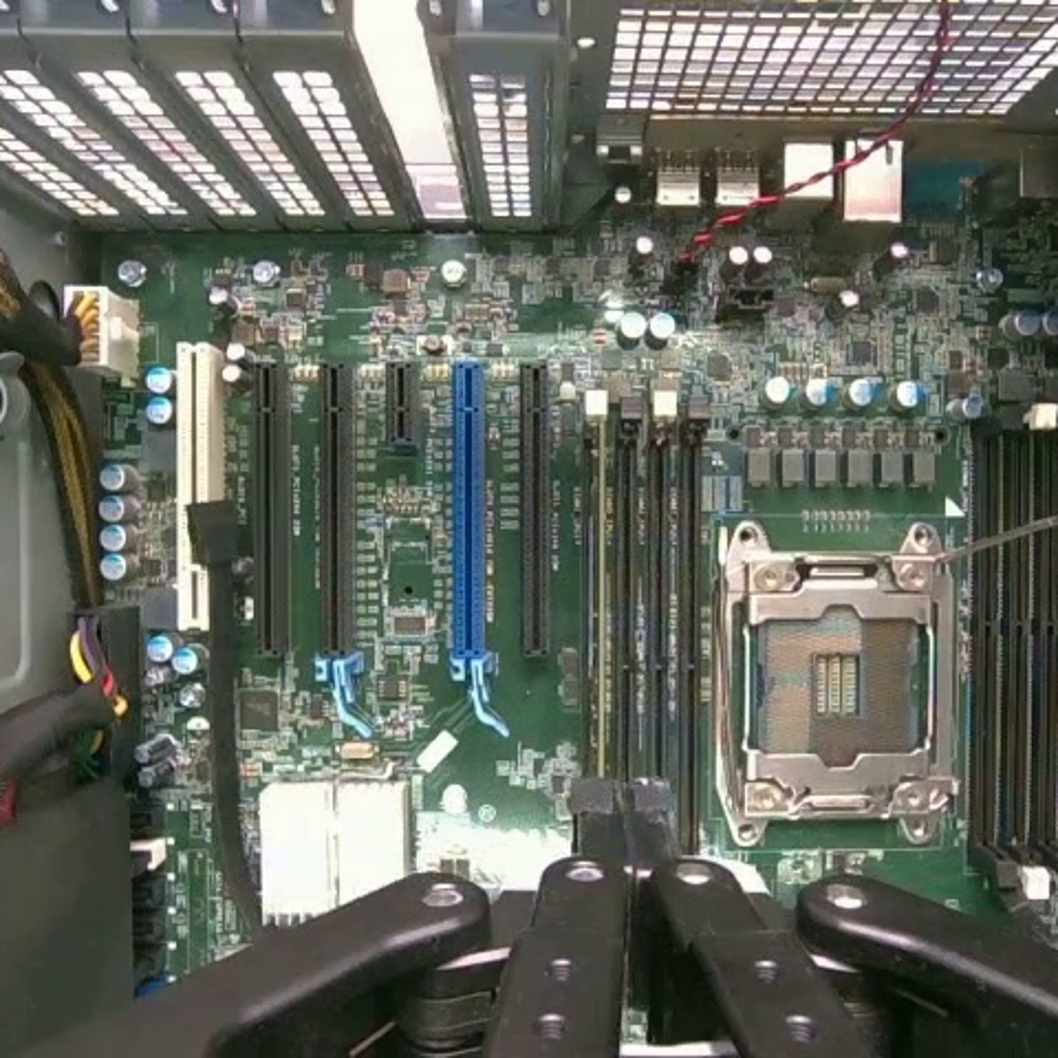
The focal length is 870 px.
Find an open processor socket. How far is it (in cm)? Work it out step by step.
Location: (838, 671)
Edge pixels: (835, 552), (835, 818)
Size in the image = 818 − 552 = 266 px
Physical size ≈ 8.4 cm
Depth = focal length × physical size / size in the image = 870 × 8.4 / 266 = 27.5 cm
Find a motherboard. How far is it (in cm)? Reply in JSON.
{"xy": [417, 662], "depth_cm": 27.3}
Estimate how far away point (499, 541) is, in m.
0.27
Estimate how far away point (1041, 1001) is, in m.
0.08
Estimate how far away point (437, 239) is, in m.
0.27
